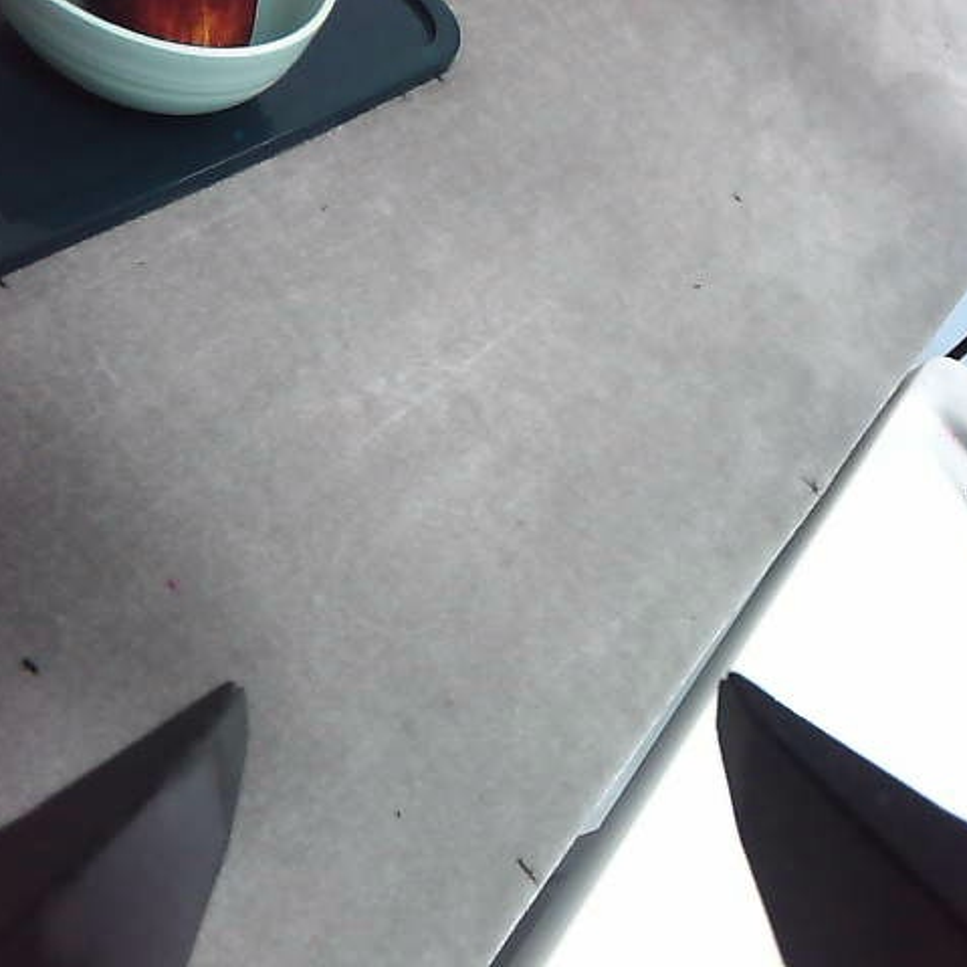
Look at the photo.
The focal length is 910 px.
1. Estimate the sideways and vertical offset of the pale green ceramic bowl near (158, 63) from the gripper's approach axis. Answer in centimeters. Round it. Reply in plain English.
Aligning the claw with the pale green ceramic bowl near (158, 63) in the gripper's own frame takes 10 centimeters to the left and 9 centimeters up.
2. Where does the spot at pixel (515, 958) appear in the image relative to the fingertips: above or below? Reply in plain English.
In the image, the spot at pixel (515, 958) is below the fingertips.
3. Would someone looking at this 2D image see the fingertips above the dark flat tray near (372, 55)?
Nope.
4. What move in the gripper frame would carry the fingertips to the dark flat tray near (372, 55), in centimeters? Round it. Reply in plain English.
Using the gripper's own axes, the move from the fingertips to the dark flat tray near (372, 55) is 5 centimeters to the left, 10 centimeters up and 33 centimeters forward.
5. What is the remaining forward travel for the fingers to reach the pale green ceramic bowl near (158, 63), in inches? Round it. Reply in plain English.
Projected onto the approach axis, the distance from the fingertips to the pale green ceramic bowl near (158, 63) comes to 8 inches.
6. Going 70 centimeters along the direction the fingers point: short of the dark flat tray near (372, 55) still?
nope
